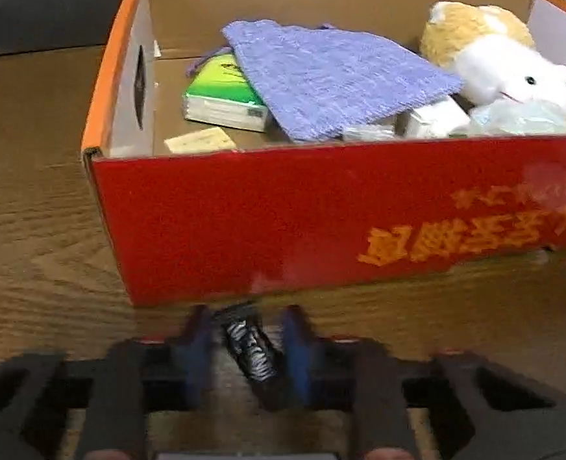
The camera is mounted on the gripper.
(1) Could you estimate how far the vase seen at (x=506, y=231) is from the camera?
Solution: Not found
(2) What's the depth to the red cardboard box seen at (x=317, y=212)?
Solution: 0.150 metres
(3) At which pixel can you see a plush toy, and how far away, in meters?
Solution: (x=500, y=56), 0.256 metres
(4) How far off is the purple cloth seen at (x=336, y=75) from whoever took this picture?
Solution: 0.249 metres
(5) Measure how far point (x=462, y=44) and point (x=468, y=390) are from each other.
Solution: 0.253 metres
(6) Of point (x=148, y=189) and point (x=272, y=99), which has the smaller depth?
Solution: Point (x=148, y=189)
